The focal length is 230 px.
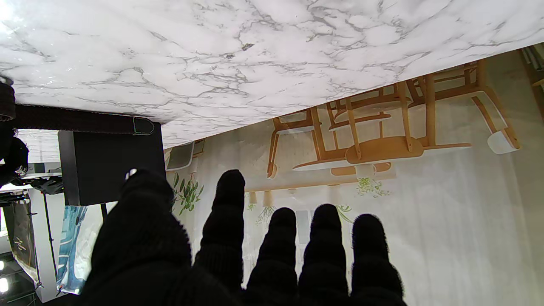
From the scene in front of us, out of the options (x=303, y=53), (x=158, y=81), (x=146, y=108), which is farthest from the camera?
(x=146, y=108)

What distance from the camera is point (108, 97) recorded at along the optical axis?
314 millimetres

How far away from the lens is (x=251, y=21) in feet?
0.640

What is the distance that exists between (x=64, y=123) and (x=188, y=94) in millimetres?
182

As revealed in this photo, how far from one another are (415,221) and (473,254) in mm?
124

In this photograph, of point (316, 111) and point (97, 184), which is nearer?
point (97, 184)

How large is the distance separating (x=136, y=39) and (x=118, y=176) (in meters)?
0.292

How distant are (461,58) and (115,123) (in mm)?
538

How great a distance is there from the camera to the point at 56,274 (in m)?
2.359

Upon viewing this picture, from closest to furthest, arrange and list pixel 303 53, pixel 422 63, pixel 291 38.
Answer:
pixel 291 38, pixel 303 53, pixel 422 63

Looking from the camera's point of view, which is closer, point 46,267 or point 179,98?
point 179,98

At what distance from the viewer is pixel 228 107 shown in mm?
429

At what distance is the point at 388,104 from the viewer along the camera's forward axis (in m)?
0.596

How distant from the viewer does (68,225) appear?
2.297 m

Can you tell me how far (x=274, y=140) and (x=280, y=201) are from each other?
0.629 feet

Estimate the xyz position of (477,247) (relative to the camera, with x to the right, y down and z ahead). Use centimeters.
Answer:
(45.3, 18.2, 49.3)

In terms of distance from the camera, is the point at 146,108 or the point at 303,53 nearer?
the point at 303,53

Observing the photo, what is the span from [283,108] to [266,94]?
0.336 feet

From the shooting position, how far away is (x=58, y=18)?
16.2 centimetres

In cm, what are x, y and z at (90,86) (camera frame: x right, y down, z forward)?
(-21.2, -9.1, 27.6)

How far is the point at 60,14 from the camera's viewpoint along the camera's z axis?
159 millimetres

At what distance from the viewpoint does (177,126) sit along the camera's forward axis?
523mm

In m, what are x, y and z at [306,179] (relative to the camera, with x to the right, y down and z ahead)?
(0.115, 0.048, 0.676)
